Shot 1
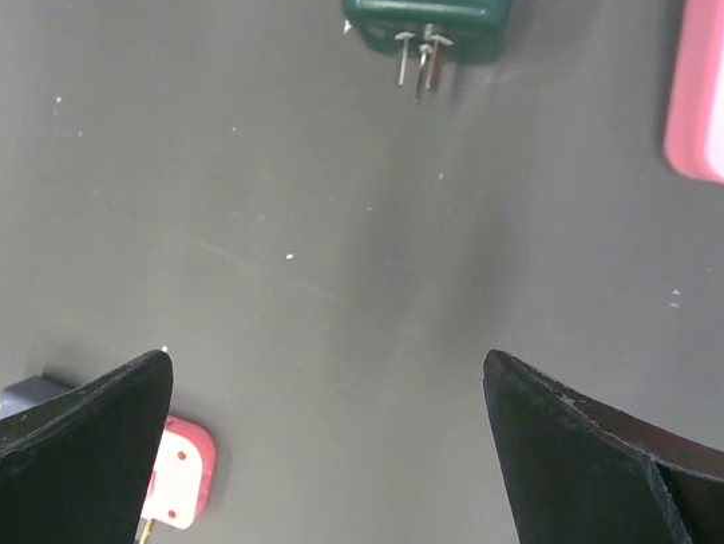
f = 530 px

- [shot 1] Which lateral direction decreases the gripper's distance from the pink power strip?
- Right.
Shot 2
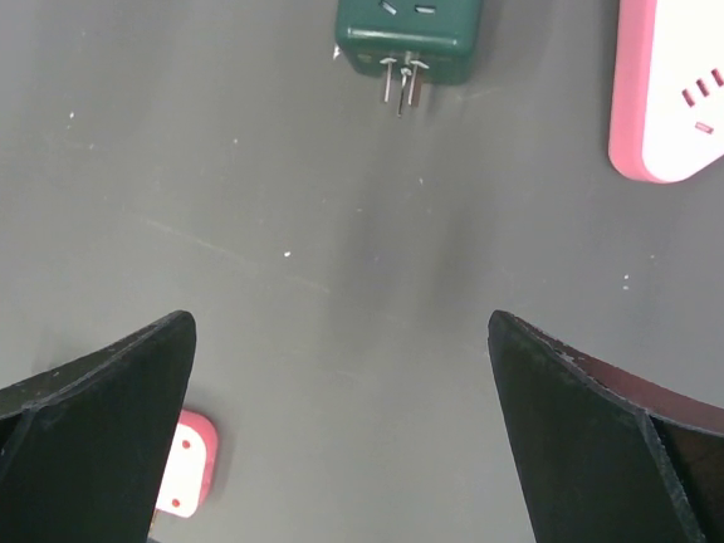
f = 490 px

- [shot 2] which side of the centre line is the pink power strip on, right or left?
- Right.
